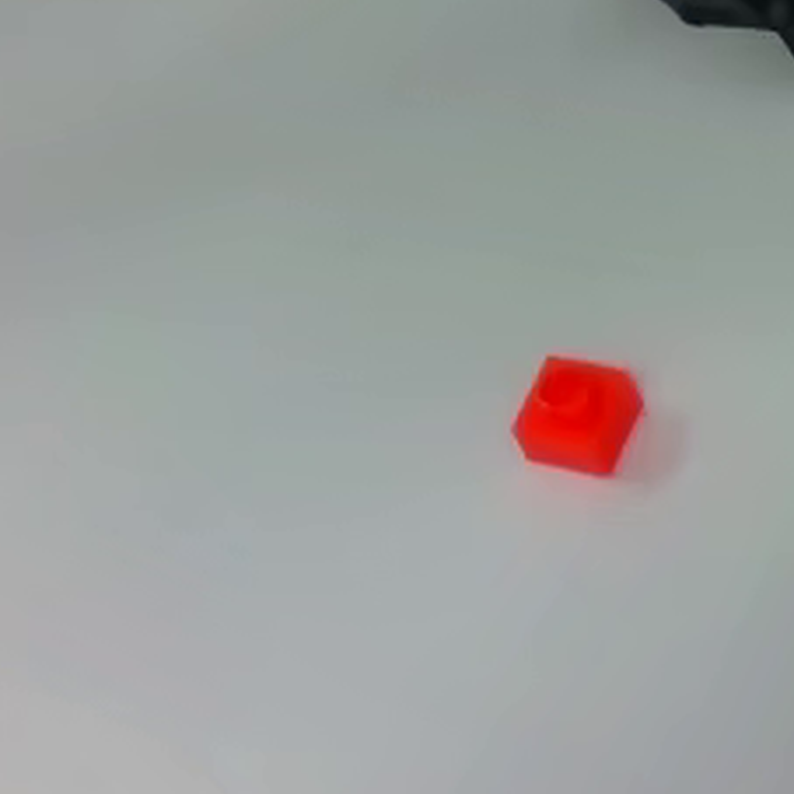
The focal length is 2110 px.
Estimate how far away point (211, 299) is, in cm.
40.2
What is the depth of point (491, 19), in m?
0.422
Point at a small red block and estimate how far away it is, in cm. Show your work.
Location: (582, 414)
Edges: (526, 405), (632, 426)
Apparent span = √((632 - 526)² + (426 - 405)²) = 108 px
Physical span ≈ 1.8 cm
Distance = focal length × physical span / apparent span = 2110 × 1.8 / 108 = 35.2 cm
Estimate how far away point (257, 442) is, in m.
0.377
